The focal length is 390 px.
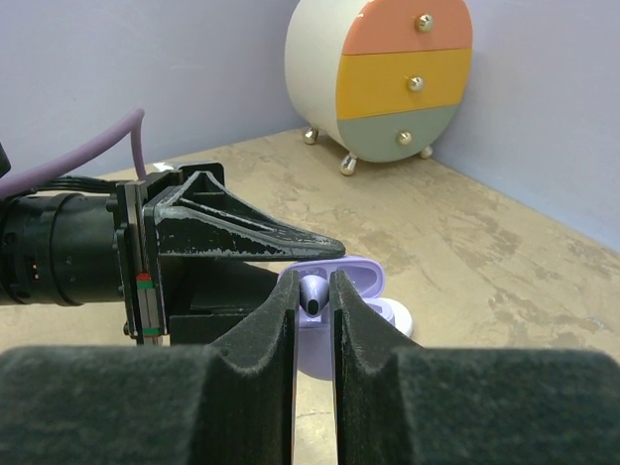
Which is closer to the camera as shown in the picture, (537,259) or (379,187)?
(537,259)

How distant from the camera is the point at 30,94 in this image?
517 millimetres

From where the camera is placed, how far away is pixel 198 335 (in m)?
0.177

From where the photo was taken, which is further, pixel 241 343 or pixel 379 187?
pixel 379 187

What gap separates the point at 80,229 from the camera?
0.187 meters

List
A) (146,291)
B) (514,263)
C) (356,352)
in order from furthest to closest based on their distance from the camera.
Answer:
(514,263) → (146,291) → (356,352)

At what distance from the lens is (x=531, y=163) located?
0.551 metres

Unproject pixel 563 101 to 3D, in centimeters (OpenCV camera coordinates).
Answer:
(32.7, -16.9, 49.2)

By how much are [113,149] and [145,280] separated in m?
0.513

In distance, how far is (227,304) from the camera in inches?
6.93

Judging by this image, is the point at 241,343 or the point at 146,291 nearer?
the point at 241,343

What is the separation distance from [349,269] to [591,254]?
0.435 meters

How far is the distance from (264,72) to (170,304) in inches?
23.39

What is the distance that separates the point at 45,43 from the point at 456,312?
59.1 centimetres

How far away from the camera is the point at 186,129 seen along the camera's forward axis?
0.655 meters

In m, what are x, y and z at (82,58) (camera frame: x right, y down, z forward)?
(-0.307, -0.236, 0.529)

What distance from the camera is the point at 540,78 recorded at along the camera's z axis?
50.7 cm

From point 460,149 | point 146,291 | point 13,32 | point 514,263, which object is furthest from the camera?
point 460,149

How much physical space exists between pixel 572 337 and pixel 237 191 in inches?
16.88

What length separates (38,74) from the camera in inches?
20.12

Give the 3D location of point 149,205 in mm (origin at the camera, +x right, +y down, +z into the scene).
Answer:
(-67, -11, 163)

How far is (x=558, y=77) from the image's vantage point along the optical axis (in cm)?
48.9

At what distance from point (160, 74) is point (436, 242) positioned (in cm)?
47.3
